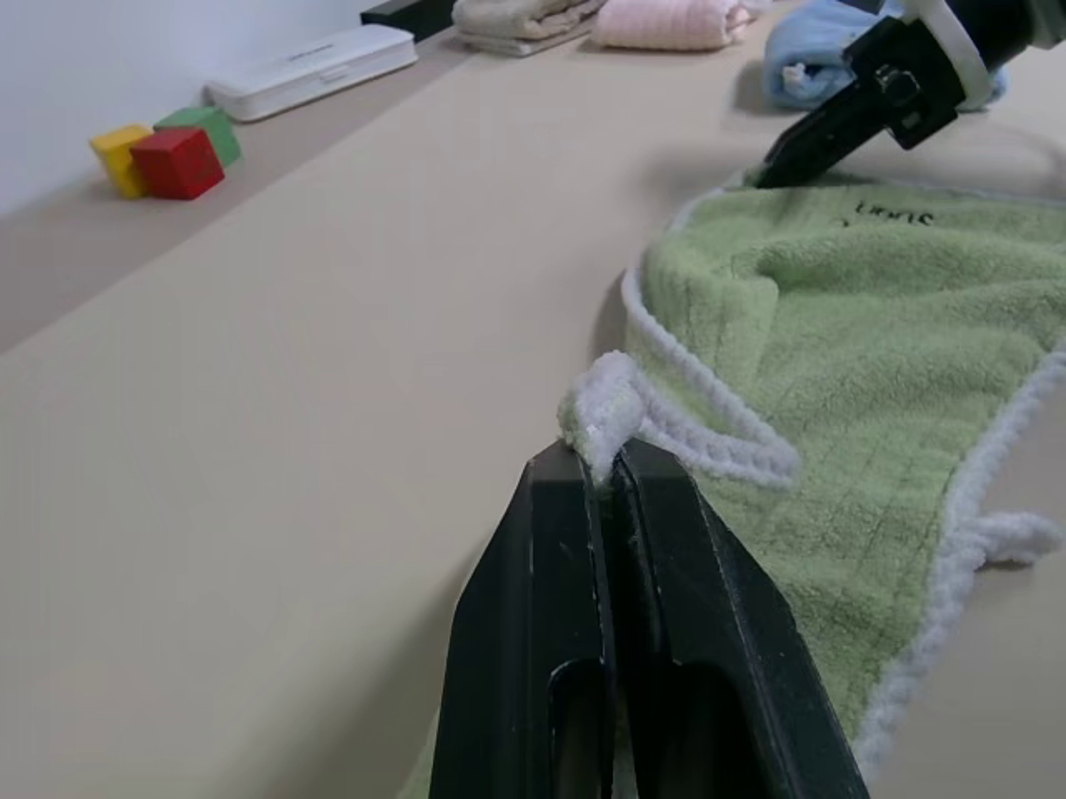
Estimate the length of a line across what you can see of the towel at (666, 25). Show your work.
Physical span ≈ 14.3 cm
Edge pixels: (595, 25), (747, 25)
Apparent span = 747 - 595 = 152 px
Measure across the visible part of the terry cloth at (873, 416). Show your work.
Physical span ≈ 18.7 cm
Edge pixels: (657, 241), (1042, 553)
Apparent span = √((1042 - 657)² + (553 - 241)²) = 496 px
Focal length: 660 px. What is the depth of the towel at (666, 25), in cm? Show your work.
Distance = focal length · physical span / apparent span = 660 · 14.3 / 152 = 62.1 cm
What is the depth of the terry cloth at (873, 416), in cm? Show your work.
Distance = focal length · physical span / apparent span = 660 · 18.7 / 496 = 24.9 cm
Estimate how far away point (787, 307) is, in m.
0.275
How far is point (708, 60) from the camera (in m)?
0.583
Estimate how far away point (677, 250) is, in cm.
29.0
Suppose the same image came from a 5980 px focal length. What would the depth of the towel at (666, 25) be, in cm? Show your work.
Distance = focal length · physical span / apparent span = 5980 · 14.3 / 152 = 562.6 cm
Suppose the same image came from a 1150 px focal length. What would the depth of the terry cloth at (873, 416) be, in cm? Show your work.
Distance = focal length · physical span / apparent span = 1150 · 18.7 / 496 = 43.4 cm
